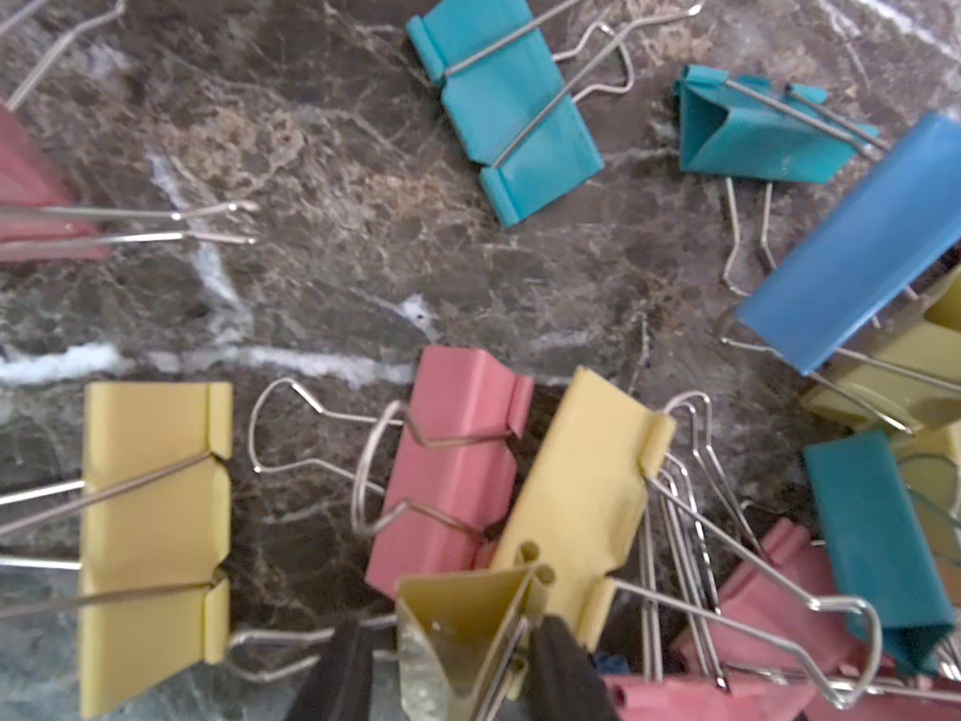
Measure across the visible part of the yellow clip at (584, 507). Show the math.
True size ≈ 2.8 cm
Edge pixels: (524, 483), (636, 528)
Size in the image = √((636 − 524)² + (528 − 483)²) = 121 px
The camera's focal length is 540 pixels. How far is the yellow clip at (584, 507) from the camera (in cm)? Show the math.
Distance = focal length × true size ÷ size in the image = 540 × 2.8 ÷ 121 = 12.5 cm
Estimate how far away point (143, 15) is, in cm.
11.6
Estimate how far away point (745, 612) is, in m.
0.141
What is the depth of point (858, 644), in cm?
13.2
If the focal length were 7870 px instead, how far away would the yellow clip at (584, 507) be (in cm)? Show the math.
Distance = focal length × true size ÷ size in the image = 7870 × 2.8 ÷ 121 = 182.1 cm
